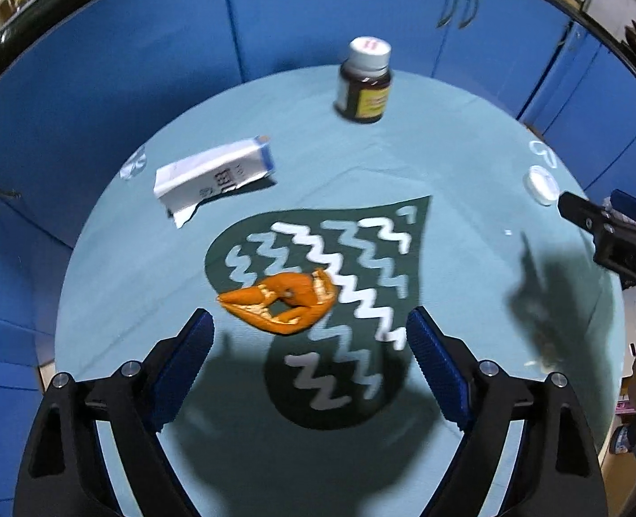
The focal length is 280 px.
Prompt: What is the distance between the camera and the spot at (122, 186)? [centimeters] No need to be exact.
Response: 19 centimeters

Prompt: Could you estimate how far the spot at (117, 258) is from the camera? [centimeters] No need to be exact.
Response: 17 centimeters

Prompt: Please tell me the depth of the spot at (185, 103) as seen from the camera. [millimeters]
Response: 265 millimeters

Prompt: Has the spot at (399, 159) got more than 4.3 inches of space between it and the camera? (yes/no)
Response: yes

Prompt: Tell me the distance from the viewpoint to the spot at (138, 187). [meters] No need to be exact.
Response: 0.19 meters

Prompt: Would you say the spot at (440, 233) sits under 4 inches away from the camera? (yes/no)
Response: no

